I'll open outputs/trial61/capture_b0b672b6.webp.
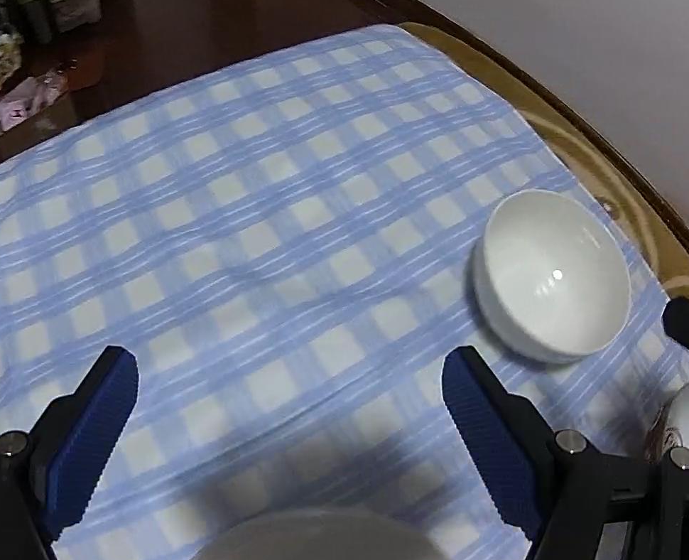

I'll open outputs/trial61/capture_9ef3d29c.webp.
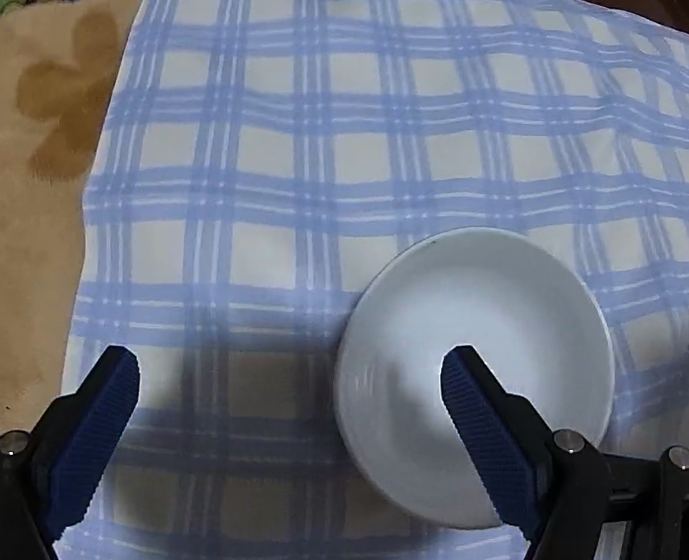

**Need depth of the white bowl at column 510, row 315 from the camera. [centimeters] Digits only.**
18.4

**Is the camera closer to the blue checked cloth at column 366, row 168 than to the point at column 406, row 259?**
no

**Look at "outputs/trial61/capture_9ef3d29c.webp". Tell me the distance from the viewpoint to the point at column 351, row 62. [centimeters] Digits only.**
23.8

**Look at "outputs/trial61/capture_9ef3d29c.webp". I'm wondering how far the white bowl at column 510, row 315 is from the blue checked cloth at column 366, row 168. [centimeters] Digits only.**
10.3

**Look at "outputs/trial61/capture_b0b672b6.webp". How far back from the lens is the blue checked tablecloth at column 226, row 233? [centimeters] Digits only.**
34.5

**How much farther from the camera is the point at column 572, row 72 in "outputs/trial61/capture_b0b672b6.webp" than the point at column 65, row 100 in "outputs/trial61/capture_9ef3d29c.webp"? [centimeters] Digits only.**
81.0

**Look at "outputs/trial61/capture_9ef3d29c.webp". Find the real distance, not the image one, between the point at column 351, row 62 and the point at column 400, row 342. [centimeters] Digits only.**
16.7

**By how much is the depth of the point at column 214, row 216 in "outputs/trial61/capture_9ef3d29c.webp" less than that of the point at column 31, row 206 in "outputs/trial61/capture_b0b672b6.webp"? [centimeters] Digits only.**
12.5

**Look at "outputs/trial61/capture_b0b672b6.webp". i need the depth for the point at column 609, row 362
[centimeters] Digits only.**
32.6

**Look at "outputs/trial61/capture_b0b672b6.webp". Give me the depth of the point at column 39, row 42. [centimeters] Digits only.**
105.2

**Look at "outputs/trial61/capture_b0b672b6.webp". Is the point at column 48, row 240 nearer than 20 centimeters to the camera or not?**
no

